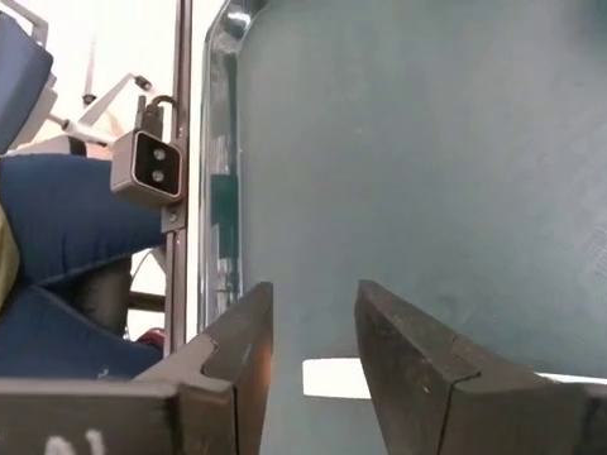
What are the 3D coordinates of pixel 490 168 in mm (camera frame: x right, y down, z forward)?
(96, -30, 218)

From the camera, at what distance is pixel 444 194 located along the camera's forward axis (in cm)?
22.6

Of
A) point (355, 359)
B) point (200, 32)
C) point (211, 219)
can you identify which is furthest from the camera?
point (200, 32)

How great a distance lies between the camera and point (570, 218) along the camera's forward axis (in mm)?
195

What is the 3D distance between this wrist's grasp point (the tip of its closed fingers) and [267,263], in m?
0.164

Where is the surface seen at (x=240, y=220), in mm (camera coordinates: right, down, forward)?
(-46, -5, 293)

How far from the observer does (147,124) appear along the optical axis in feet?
1.071

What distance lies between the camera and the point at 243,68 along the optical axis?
1.081ft

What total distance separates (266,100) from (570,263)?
22.0 centimetres

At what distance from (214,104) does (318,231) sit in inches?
5.67

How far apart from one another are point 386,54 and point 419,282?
0.149 meters

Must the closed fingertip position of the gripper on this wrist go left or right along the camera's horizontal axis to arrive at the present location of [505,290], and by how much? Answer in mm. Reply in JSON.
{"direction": "right", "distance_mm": 92}

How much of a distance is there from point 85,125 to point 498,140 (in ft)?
6.211

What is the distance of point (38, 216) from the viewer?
2.047 ft

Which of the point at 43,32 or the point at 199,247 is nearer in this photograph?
the point at 199,247

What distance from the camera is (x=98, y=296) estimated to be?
703 mm

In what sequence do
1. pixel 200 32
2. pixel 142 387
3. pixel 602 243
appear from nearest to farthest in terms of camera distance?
pixel 142 387, pixel 602 243, pixel 200 32

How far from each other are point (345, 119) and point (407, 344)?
0.703ft

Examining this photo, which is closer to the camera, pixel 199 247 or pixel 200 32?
pixel 199 247

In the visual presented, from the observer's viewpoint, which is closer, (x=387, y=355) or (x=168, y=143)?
(x=387, y=355)

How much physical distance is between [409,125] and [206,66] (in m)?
0.179

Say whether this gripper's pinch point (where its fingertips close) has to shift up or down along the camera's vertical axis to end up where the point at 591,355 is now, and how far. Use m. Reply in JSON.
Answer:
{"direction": "down", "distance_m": 0.035}

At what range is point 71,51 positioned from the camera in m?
2.069

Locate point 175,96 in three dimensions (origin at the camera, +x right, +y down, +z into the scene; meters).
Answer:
(-0.120, -0.122, 0.375)

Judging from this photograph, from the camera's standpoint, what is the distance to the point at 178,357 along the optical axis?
64 mm

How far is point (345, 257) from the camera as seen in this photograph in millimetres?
244

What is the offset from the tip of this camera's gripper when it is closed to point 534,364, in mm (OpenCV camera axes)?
(99, 41, 77)
